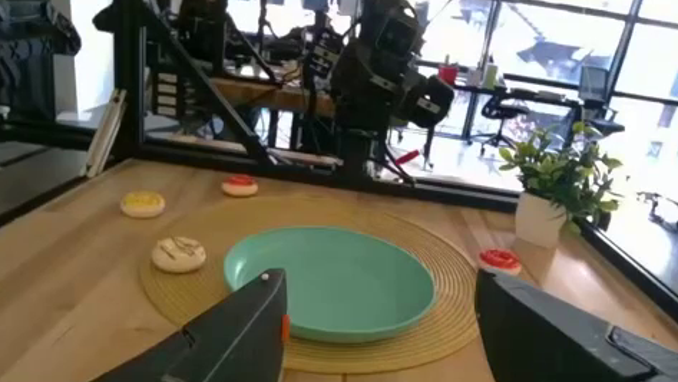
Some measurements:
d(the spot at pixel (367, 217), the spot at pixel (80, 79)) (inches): 121
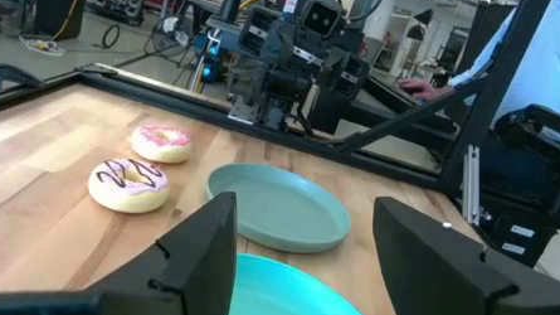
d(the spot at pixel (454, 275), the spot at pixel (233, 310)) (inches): 11
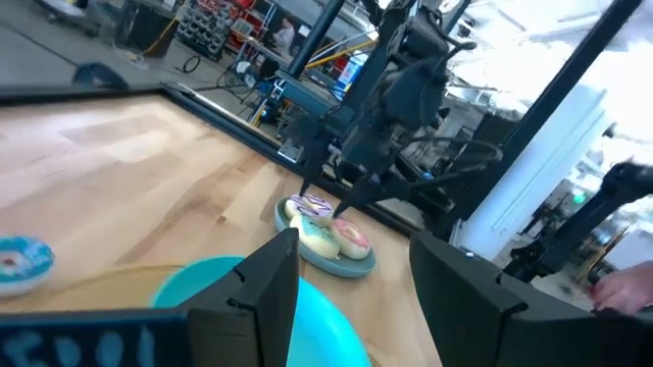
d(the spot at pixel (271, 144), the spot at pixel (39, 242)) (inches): 22
